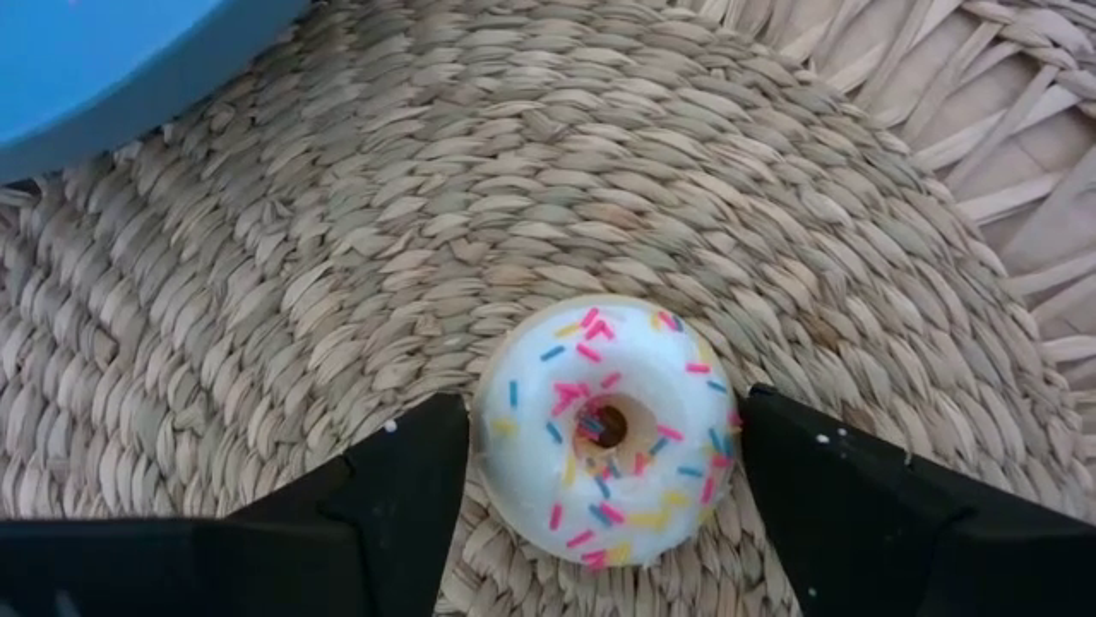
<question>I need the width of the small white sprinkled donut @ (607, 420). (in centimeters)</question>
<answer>Looks like 5 centimeters.</answer>
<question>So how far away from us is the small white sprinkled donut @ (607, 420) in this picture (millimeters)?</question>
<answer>It's 100 millimeters away.</answer>
